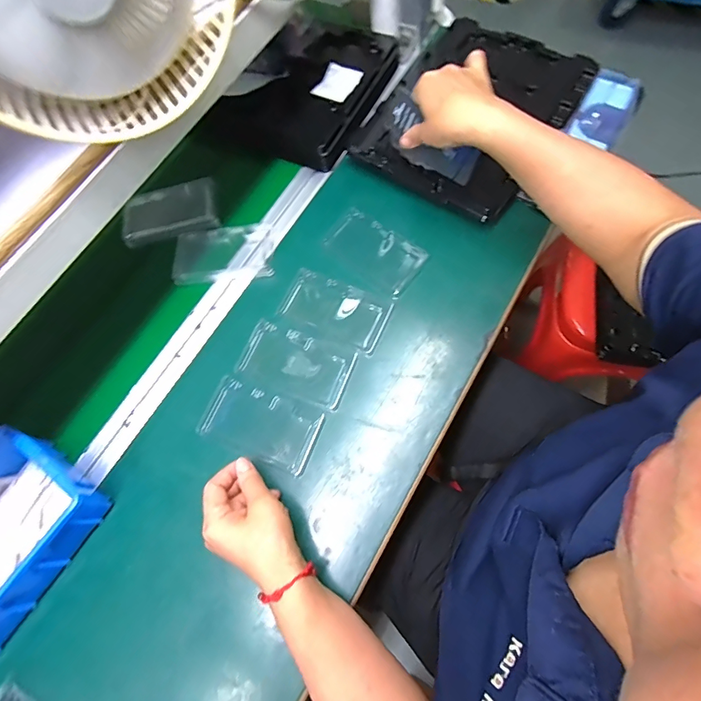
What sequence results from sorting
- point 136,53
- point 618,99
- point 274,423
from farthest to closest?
point 618,99
point 274,423
point 136,53

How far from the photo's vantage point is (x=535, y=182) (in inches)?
16.55

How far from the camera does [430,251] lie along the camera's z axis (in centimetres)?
53.6

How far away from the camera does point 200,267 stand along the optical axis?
57.1cm

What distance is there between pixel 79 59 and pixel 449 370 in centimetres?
41.3

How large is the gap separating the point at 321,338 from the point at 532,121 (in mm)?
308

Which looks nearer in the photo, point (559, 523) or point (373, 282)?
point (559, 523)

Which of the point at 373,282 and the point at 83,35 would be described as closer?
the point at 83,35

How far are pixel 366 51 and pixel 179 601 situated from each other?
751 mm

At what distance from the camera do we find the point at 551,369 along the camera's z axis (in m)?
0.869

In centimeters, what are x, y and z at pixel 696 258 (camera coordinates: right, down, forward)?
(24.8, -6.6, 30.4)

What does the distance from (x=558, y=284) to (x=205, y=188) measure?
627 millimetres

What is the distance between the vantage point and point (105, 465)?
1.587ft

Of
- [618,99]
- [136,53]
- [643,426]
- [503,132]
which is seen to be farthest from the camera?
[618,99]

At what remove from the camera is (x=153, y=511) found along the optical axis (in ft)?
1.502

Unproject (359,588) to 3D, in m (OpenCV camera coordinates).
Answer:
(0.009, 0.234, 0.417)

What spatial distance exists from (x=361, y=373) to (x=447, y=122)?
277mm

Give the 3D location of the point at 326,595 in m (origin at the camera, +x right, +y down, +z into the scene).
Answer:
(-0.022, 0.221, 0.383)

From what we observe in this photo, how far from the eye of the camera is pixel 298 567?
37.1 cm

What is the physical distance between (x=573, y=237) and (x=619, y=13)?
1705 millimetres

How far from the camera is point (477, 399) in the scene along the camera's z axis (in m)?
0.654

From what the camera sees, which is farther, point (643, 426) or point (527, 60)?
point (527, 60)

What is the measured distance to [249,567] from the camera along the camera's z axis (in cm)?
37.1
